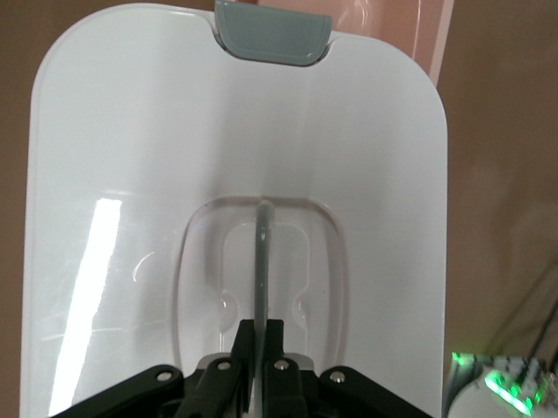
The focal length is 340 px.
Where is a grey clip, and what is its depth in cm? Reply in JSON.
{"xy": [255, 32], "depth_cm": 17.4}
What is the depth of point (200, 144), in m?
0.183
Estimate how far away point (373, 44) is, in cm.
18.7
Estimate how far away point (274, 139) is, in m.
0.189
